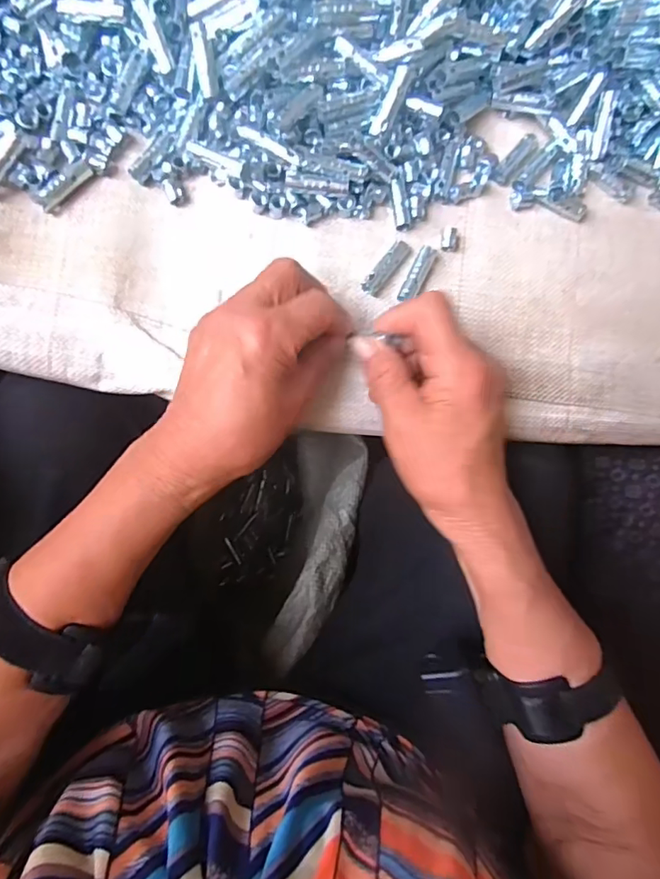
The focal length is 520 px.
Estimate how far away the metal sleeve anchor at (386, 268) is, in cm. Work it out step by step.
Edges: (406, 242), (366, 293)
True span: about 4.1 cm
Span in pixels = sqrt((406 - 366)^2 + (293 - 242)^2) = 65 px
Distance = focal length * true span / span in pixels = 520 * 4.1 / 65 = 32.8 cm
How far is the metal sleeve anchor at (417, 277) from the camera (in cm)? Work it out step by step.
Edges: (429, 246), (402, 302)
True span: about 4.0 cm
Span in pixels = sqrt((429 - 402)^2 + (302 - 246)^2) = 62 px
Distance = focal length * true span / span in pixels = 520 * 4.0 / 62 = 33.5 cm
